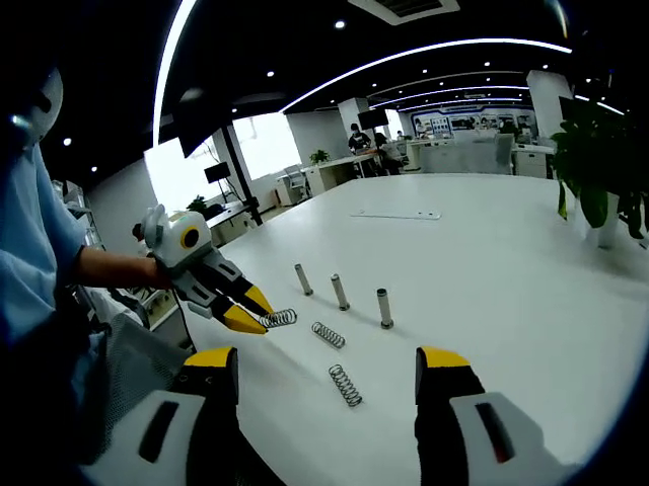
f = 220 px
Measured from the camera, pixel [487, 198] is 51.4 centimetres away.
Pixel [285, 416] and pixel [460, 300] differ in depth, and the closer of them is pixel [285, 416].
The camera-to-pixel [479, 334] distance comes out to 19.0 centimetres.
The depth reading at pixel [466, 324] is 21.1 centimetres.
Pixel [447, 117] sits 490.7 centimetres from the camera.
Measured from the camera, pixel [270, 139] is 464.0 centimetres away.
